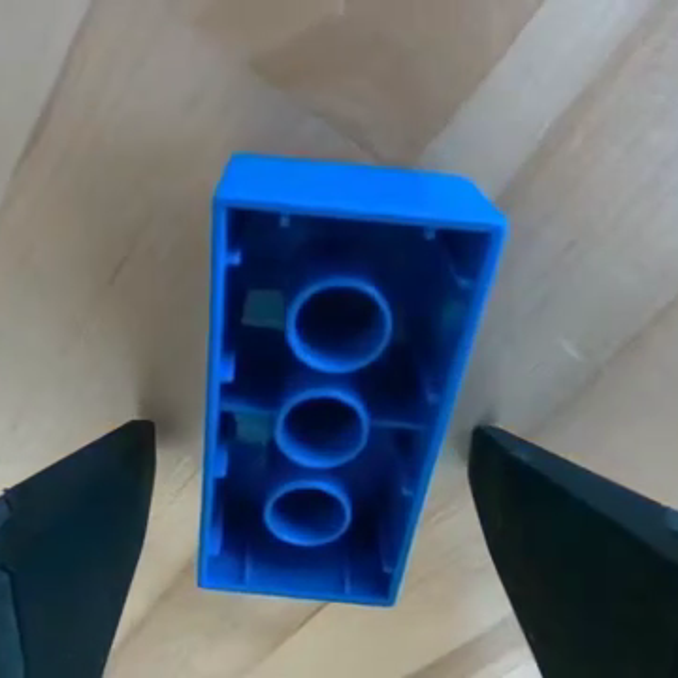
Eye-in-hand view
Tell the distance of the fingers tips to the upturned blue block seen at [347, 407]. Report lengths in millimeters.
22mm
